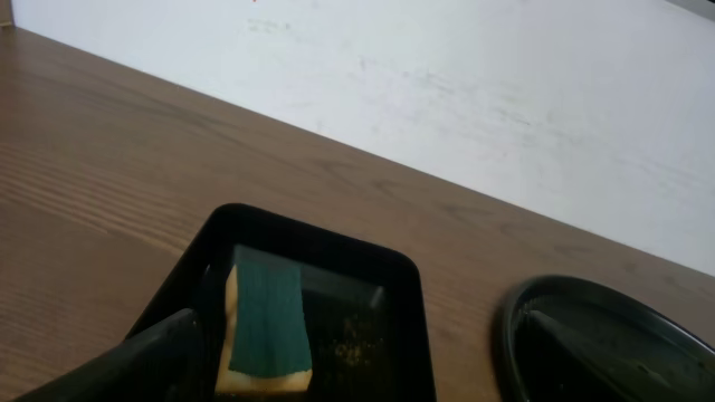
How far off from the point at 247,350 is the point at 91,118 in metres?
0.37

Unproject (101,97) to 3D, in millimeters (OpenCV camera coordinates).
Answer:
(-338, -136, 468)

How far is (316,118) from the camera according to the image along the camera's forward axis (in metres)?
0.59

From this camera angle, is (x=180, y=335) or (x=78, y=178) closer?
(x=180, y=335)

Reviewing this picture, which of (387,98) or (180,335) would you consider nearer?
(180,335)

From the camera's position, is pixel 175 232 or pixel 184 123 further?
pixel 184 123

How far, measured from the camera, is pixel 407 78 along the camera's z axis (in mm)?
550

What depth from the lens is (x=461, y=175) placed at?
24.65 inches

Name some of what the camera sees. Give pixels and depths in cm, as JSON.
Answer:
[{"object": "sponge", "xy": [269, 324], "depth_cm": 24.0}]

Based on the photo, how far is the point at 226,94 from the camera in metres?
0.58

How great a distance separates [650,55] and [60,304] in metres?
0.73

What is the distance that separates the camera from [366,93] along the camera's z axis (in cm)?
56.4

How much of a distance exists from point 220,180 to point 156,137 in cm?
10.7

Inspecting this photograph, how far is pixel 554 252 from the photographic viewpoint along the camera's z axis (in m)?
0.55

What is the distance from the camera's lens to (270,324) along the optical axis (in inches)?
9.46

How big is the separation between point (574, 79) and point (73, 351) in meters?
0.65

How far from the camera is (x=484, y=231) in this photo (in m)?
0.53

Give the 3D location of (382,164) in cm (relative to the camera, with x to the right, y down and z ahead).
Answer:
(3.6, -6.1, 59.3)
